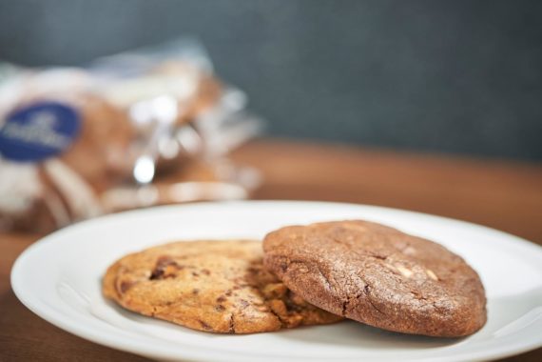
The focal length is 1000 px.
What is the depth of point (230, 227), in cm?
42.3
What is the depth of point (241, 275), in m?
0.345
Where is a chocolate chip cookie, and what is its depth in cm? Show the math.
Pixel: (209, 288)
Endpoints: (106, 272), (340, 318)
Size in pixels = sqrt((340 - 106)**2 + (318 - 272)**2) = 238 px
True size ~ 8.0 cm
Distance = focal length * true size / size in pixels = 1000 * 8.0 / 238 = 33.6 cm
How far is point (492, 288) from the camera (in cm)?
36.0
